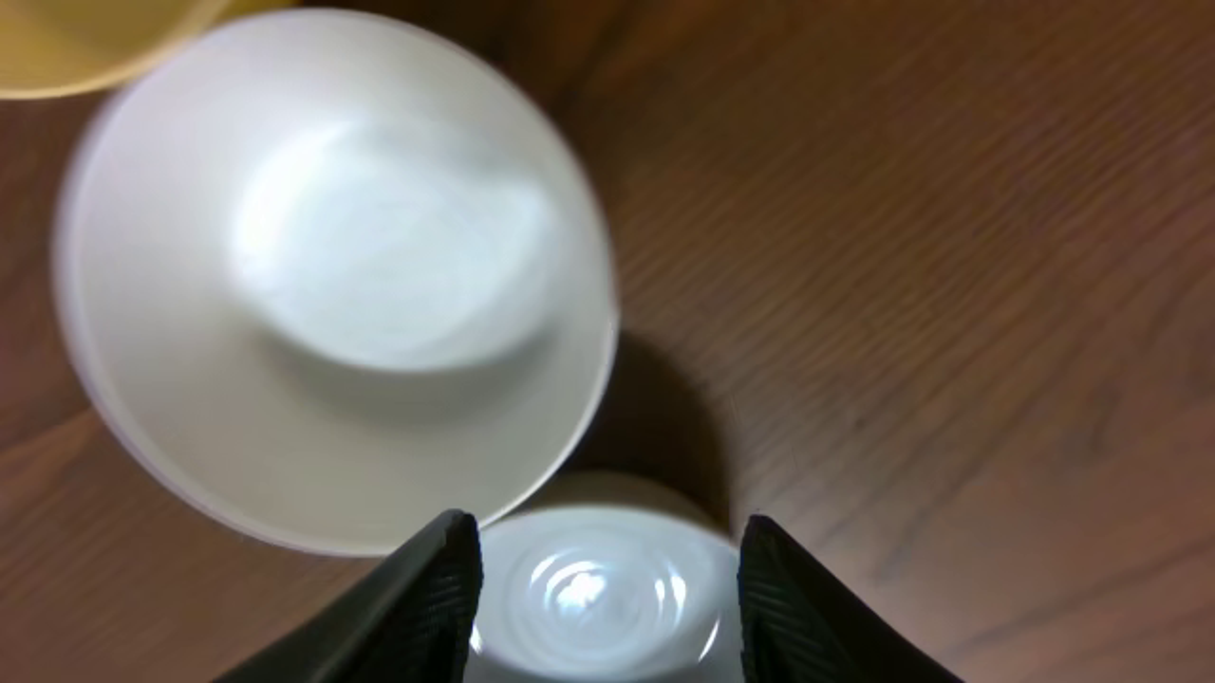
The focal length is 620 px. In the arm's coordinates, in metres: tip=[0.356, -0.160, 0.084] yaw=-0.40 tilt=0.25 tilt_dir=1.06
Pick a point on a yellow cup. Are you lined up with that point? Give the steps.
Yellow cup: pixel (78, 44)
Spot straight below the gripper: (595, 398)
Error right in the picture ≈ -0.127 m
Error up in the picture ≈ 0.096 m
Picture right, in the arm's axes = (cos(yaw), sin(yaw)) = (cos(-0.40), sin(-0.40)) = (0.921, -0.389)
Picture up, in the arm's axes = (-sin(yaw), cos(yaw)) = (0.389, 0.921)
Move = error right * picture right + error up * picture up = -0.127 * (0.921, -0.389) + 0.096 * (0.389, 0.921) = (-0.080, 0.138) m
New position = tip + move = (0.356, -0.160) + (-0.080, 0.138) = (0.276, -0.022) m
Distance to move = sqrt((-0.080)^2 + 0.138^2) = 0.160 m
Lined up (within 0.02 m)? 0.160 >= 0.02, so no
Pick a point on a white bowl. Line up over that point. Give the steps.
White bowl: pixel (335, 293)
Spot straight below the gripper: (595, 398)
Error right in the picture ≈ -0.075 m
Error up in the picture ≈ 0.032 m
Picture right, in the arm's axes = (cos(yaw), sin(yaw)) = (cos(-0.40), sin(-0.40)) = (0.921, -0.389)
Picture up, in the arm's axes = (-sin(yaw), cos(yaw)) = (0.389, 0.921)
Move = error right * picture right + error up * picture up = -0.075 * (0.921, -0.389) + 0.032 * (0.389, 0.921) = (-0.057, 0.059) m
New position = tip + move = (0.356, -0.160) + (-0.057, 0.059) = (0.299, -0.101) m
Distance to move = sqrt((-0.057)^2 + 0.059^2) = 0.082 m
Already lined up (within 0.02 m)? 0.082 >= 0.02, so no
